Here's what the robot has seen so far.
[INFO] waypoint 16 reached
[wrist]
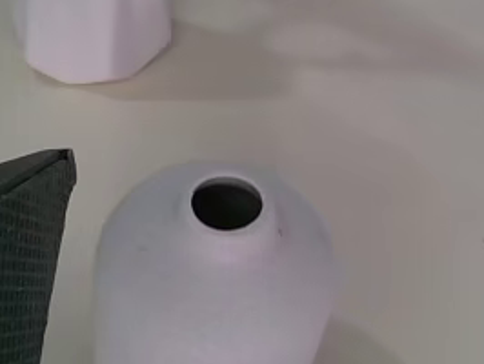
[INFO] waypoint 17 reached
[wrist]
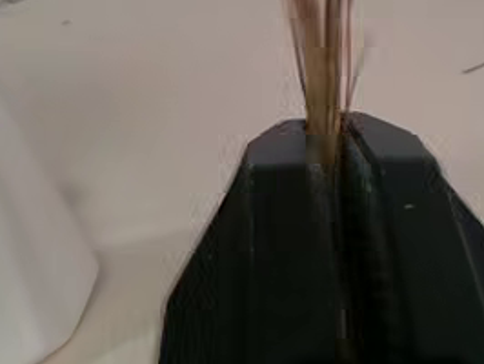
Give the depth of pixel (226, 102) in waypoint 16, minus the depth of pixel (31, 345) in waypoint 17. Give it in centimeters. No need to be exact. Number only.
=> 11
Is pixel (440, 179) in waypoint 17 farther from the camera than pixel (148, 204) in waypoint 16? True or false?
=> false
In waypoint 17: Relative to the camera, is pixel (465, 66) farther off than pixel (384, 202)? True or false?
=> true
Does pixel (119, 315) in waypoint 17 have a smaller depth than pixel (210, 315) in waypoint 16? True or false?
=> false
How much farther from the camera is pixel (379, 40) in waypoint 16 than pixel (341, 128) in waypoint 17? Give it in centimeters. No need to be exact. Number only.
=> 31
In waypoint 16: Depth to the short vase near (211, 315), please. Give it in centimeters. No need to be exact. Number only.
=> 19
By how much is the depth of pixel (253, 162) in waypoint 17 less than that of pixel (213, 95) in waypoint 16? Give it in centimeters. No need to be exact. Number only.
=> 27
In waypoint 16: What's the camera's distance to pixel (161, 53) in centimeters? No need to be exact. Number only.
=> 37
